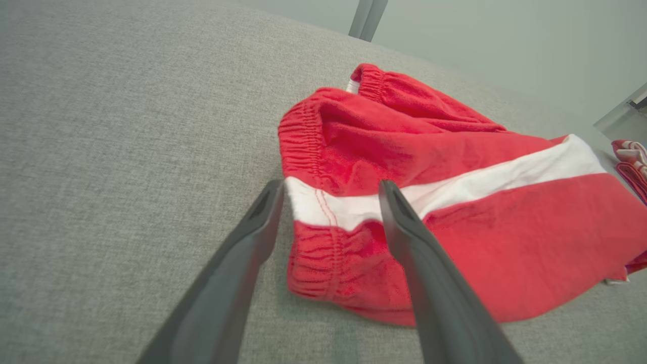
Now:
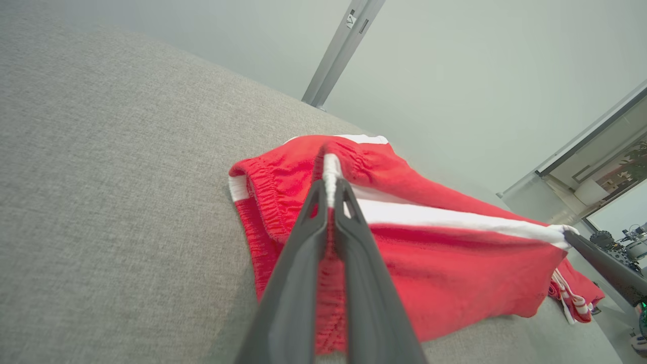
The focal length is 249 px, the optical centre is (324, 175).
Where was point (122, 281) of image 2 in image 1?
[189, 198]
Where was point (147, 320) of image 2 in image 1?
[218, 232]
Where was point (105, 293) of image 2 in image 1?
[175, 209]
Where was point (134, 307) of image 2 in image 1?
[204, 220]
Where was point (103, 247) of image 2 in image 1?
[169, 169]
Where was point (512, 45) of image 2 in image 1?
out of view
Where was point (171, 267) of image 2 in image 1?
[234, 185]
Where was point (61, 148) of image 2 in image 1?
[119, 86]
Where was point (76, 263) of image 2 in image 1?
[145, 182]
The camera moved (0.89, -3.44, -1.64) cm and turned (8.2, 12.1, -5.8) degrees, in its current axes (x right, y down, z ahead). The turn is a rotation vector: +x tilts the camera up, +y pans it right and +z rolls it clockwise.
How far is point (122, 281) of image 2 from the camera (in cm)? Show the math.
Match in image 1: (189, 198)
Lens distortion: too large to triangulate
Estimated depth ≈ 12.1 cm
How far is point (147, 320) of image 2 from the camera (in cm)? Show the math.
Match in image 1: (218, 232)
Lens distortion: too large to triangulate
Estimated depth ≈ 11.8 cm
